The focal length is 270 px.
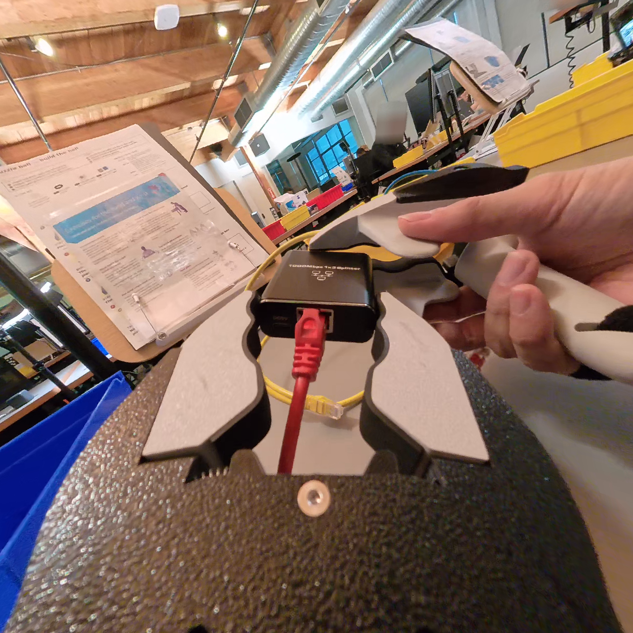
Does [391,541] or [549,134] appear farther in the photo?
[549,134]

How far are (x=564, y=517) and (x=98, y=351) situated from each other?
0.94 metres

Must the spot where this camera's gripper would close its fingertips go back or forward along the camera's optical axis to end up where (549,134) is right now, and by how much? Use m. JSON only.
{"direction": "forward", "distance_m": 0.404}

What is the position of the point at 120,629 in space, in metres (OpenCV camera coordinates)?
(-0.027, 0.042, 0.036)

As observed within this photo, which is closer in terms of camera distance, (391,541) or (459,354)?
(391,541)

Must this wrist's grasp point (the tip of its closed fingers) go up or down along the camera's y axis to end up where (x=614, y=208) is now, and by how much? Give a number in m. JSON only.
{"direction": "up", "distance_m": 0.030}

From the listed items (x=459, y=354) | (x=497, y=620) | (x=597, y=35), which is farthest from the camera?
(x=597, y=35)

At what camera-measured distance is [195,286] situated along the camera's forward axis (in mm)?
474

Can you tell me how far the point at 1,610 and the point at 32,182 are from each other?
635mm

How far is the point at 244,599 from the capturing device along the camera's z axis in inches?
1.51

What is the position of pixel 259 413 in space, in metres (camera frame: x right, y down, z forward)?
(-0.015, 0.026, 0.071)

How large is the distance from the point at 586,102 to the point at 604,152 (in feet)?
0.36

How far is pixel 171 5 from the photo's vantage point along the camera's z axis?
2578 millimetres

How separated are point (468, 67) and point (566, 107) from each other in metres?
0.60

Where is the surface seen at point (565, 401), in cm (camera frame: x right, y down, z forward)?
(15.2, 5.2, 16.2)

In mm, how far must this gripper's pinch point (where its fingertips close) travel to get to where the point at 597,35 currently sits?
6079

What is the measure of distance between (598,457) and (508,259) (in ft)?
0.37

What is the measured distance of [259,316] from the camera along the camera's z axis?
12.1 centimetres

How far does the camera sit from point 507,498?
53 mm

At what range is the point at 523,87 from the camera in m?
0.96

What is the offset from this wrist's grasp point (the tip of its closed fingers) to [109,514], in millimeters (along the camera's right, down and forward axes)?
(-39, 48, -93)

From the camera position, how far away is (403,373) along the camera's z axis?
0.263ft

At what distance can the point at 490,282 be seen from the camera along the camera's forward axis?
0.13 meters

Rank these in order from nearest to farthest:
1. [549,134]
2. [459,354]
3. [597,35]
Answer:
[459,354] < [549,134] < [597,35]

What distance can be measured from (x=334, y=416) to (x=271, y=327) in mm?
141

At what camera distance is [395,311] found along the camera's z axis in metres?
0.11

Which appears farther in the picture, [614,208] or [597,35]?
[597,35]
